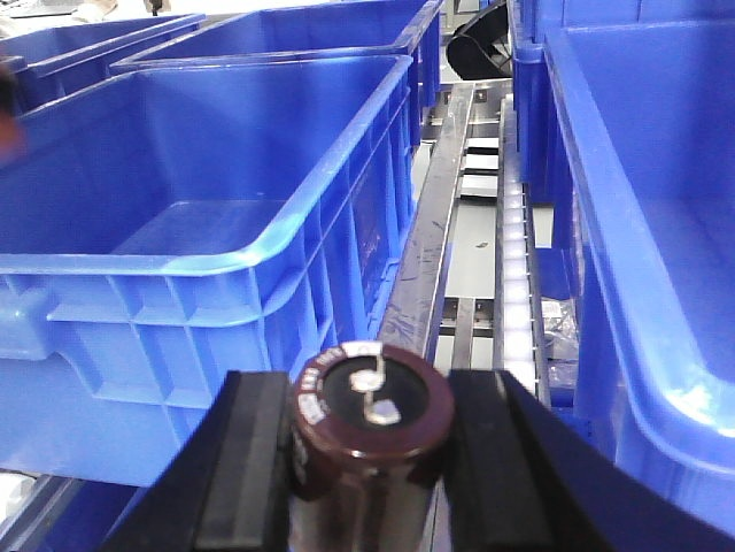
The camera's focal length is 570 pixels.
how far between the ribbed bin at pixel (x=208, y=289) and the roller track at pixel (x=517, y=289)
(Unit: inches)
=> Straight line: 13.2 inches.
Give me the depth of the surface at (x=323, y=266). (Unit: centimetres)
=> Maybe 29.7 centimetres.
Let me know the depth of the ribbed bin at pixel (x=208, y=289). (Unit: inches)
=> About 9.1 inches from the camera.
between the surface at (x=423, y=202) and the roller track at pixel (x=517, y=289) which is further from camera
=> I'd go with the surface at (x=423, y=202).
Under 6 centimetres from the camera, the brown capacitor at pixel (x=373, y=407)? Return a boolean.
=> false
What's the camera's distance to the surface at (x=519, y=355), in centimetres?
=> I'd estimate 42.9 centimetres.
